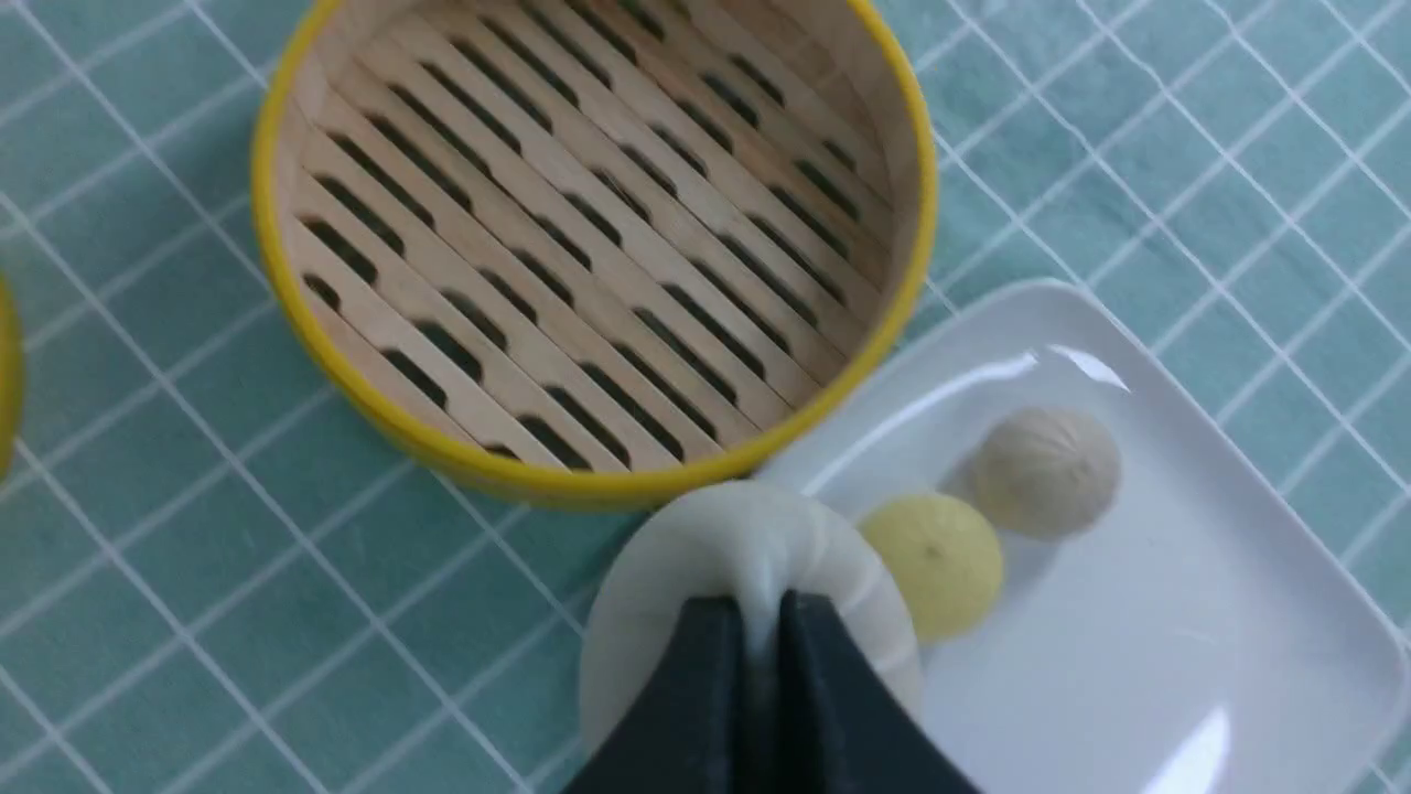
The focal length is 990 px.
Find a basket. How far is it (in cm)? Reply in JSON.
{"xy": [595, 191], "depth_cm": 36.4}
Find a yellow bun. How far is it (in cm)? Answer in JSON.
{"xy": [928, 533], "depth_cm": 34.1}
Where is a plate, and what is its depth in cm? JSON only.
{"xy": [1183, 660], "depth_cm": 38.6}
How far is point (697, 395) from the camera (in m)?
0.354
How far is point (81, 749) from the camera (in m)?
0.327
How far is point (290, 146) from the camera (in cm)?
33.3
